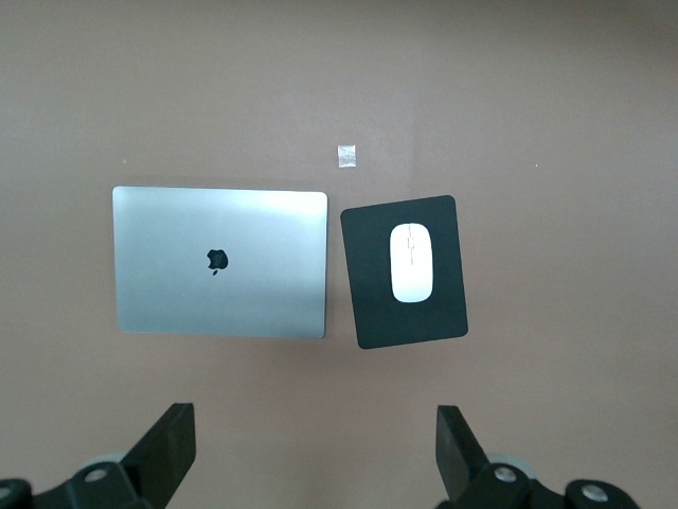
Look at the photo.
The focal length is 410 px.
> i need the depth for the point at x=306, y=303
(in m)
0.59 m
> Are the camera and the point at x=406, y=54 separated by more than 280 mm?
yes
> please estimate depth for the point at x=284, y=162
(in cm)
58 cm
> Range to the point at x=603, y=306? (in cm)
60 cm
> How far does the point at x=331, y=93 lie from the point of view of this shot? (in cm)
56 cm
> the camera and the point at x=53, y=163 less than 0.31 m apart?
no
